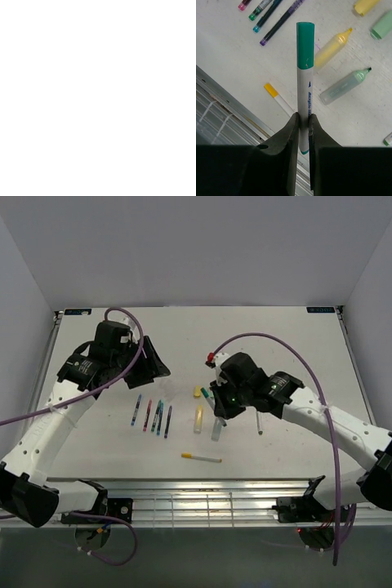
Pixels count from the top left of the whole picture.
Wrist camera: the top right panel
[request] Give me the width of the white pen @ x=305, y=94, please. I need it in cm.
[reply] 1
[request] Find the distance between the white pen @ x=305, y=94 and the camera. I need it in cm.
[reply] 13
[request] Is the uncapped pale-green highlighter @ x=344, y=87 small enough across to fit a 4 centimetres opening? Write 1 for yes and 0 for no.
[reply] 1
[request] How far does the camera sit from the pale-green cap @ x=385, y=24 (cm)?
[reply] 25
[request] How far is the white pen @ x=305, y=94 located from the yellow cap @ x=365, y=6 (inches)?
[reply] 8
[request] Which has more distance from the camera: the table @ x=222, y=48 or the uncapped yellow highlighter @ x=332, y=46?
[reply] table
